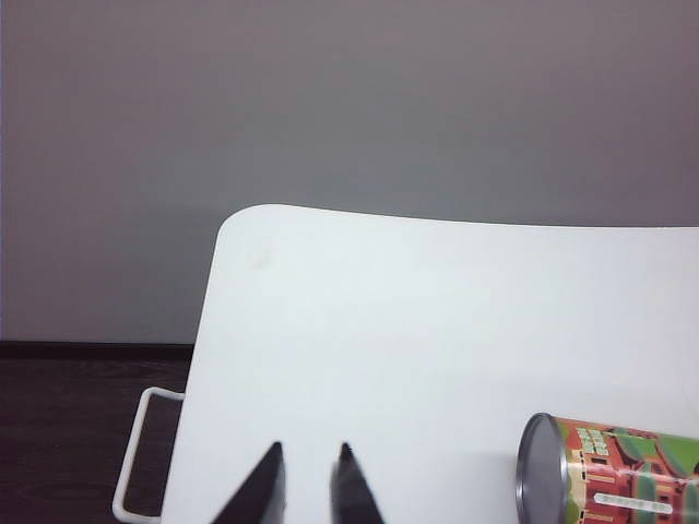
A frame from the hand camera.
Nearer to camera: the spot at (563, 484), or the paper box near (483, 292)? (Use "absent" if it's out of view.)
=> absent
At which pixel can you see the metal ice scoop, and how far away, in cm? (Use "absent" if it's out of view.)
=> absent
Judge whether the desk near (415, 329) lies more than 90cm away from the camera. (Use "absent" if it's out of view.)
=> no
